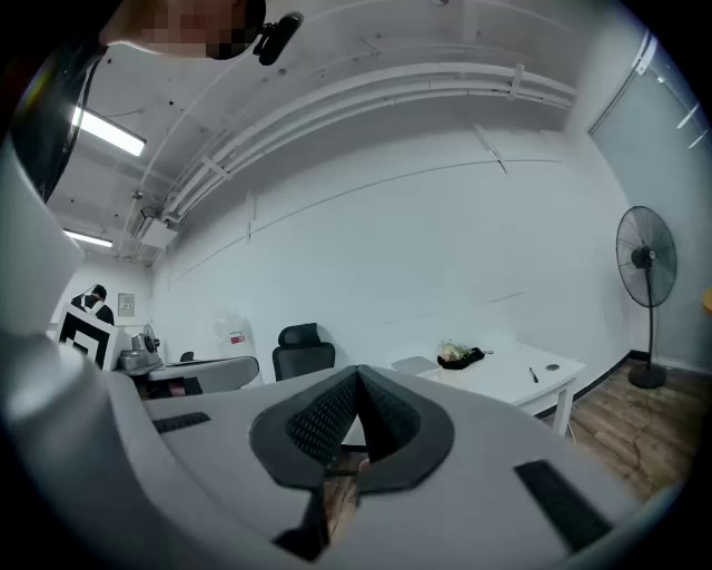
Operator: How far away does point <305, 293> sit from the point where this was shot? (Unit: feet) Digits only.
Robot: 4.3
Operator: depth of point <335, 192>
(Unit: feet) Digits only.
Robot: 4.5
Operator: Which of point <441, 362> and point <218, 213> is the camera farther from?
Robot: point <218, 213>
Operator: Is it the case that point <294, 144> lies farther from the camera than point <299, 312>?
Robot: yes
